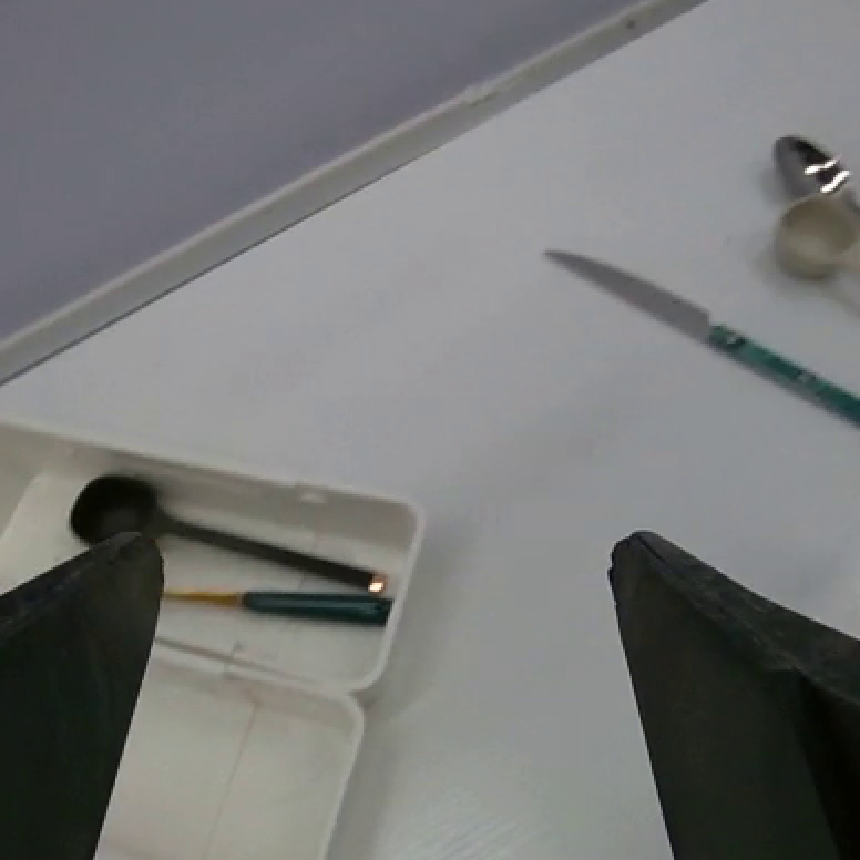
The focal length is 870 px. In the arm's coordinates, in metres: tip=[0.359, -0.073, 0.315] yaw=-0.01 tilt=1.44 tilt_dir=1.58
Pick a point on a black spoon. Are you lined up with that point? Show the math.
Black spoon: pixel (114, 504)
Going straight down, the gripper lands at: (499, 812)
Offset right in the image ≈ -0.204 m
Offset up in the image ≈ 0.163 m
Image right, in the arm's axes = (cos(yaw), sin(yaw)) = (cos(-0.01), sin(-0.01)) = (1.000, -0.010)
Image up, in the arm's axes = (-sin(yaw), cos(yaw)) = (0.010, 1.000)
Move = offset right × image right + offset up × image up = -0.204 × (1.000, -0.010) + 0.163 × (0.010, 1.000) = (-0.202, 0.165) m
New position = tip + move = (0.359, -0.073) + (-0.202, 0.165) = (0.157, 0.092) m
Distance to move = √((-0.202)² + 0.165²) = 0.261 m
Lined up (within 0.02 m)? 0.261 ≥ 0.02, so no
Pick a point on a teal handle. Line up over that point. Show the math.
Teal handle: pixel (730, 342)
Going straight down, the gripper lands at: (499, 812)
Offset right in the image ≈ 0.152 m
Offset up in the image ≈ 0.251 m
Image right, in the arm's axes = (cos(yaw), sin(yaw)) = (cos(-0.01), sin(-0.01)) = (1.000, -0.010)
Image up, in the arm's axes = (-sin(yaw), cos(yaw)) = (0.010, 1.000)
Move = offset right × image right + offset up × image up = 0.152 × (1.000, -0.010) + 0.251 × (0.010, 1.000) = (0.155, 0.249) m
New position = tip + move = (0.359, -0.073) + (0.155, 0.249) = (0.514, 0.176) m
Distance to move = √(0.155² + 0.249²) = 0.293 m
Lined up to begin with (within 0.02 m)? 0.293 ≥ 0.02, so no
